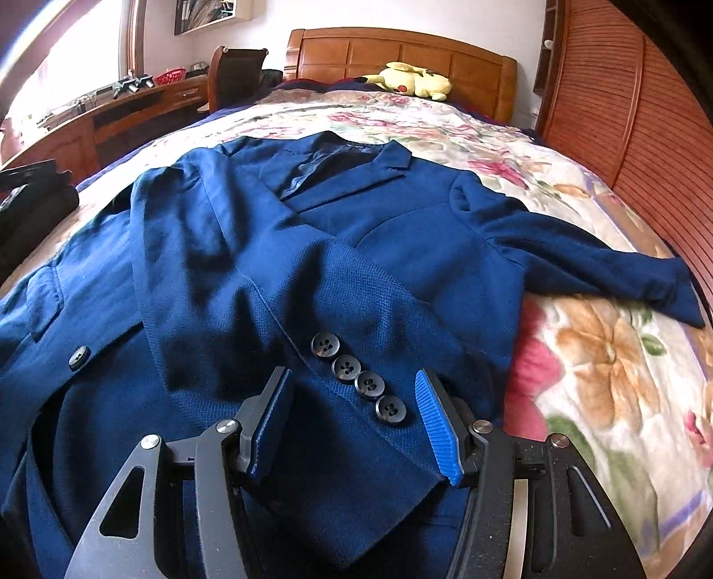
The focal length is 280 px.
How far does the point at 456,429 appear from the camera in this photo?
7.3 cm

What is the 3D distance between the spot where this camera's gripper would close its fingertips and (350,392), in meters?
0.021

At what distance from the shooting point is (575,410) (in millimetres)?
115

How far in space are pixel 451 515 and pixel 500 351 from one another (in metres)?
0.095

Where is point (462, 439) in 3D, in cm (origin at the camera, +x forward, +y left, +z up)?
(6.8, -3.2, -4.0)

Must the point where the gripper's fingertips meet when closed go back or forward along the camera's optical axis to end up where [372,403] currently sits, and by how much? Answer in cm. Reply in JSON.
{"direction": "back", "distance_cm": 2.3}

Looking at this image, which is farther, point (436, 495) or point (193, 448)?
point (436, 495)

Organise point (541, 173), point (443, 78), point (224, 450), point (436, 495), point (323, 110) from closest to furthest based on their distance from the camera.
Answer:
point (224, 450)
point (436, 495)
point (541, 173)
point (323, 110)
point (443, 78)

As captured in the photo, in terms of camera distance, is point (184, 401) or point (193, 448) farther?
point (184, 401)

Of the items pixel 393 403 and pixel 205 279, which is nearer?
pixel 393 403

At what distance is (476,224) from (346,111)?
0.866m

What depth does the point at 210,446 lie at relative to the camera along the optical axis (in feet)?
0.201

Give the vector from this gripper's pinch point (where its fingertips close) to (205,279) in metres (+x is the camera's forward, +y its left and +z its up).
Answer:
(0.015, 0.088, 0.050)

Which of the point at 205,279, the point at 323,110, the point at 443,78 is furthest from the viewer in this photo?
the point at 443,78

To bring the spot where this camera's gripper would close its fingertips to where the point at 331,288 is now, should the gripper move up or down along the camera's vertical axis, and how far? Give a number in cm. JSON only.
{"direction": "up", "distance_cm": 4.4}

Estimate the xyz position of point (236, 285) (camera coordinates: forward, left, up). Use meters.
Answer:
(0.135, 0.062, 0.009)

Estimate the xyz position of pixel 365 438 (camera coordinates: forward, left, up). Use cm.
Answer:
(9.8, -0.4, -5.3)

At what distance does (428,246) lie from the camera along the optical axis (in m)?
0.195

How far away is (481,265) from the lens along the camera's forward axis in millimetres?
178

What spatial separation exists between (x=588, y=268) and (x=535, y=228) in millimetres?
68

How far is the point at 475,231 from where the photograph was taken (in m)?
0.203

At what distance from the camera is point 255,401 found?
0.086 meters

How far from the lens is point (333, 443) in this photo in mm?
96

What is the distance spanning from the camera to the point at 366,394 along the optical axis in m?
0.106

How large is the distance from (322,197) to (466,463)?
255 millimetres

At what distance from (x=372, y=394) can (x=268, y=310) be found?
0.060m
